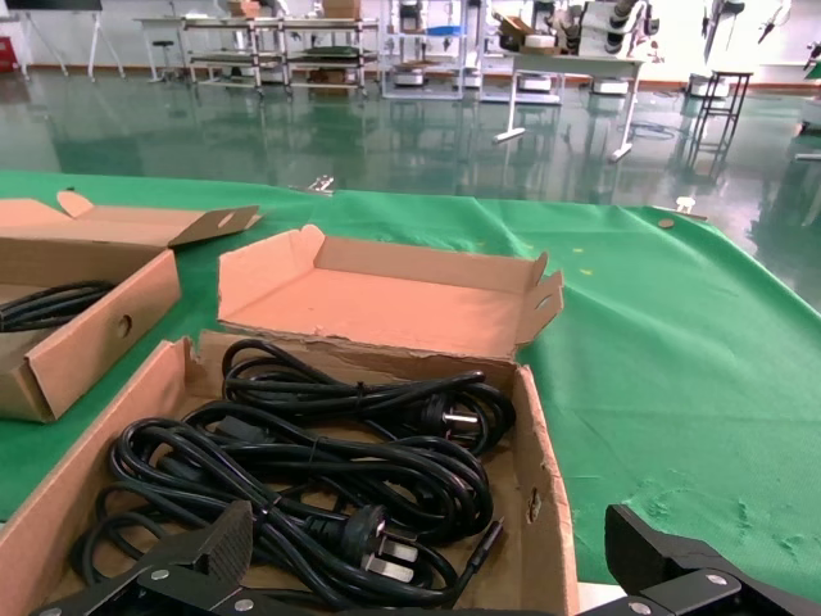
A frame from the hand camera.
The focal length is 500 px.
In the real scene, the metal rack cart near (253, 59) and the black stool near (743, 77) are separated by 4.208 m, point to point.
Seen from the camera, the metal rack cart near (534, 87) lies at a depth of 4.301 m.
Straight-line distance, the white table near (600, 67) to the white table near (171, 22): 4.096 m.
